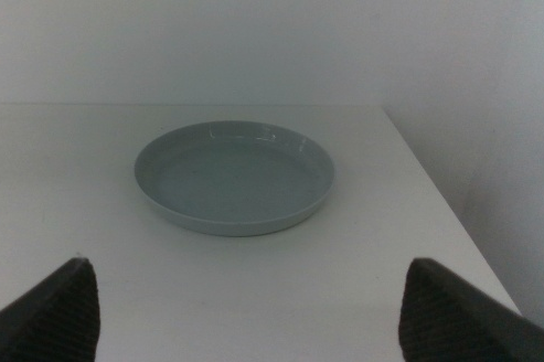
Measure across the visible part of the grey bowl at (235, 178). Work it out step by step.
Physical size ≈ 18.1 cm
Edges: (136, 178), (332, 178)
Size in pixels = 332 - 136 = 196 px
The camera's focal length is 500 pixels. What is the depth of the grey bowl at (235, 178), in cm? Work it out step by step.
Depth = focal length · physical size / size in pixels = 500 · 18.1 / 196 = 46.2 cm
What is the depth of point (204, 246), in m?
0.397
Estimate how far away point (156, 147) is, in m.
0.497
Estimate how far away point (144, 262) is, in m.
0.378
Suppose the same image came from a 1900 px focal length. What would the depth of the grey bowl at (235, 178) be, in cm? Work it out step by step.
Depth = focal length · physical size / size in pixels = 1900 · 18.1 / 196 = 175.5 cm
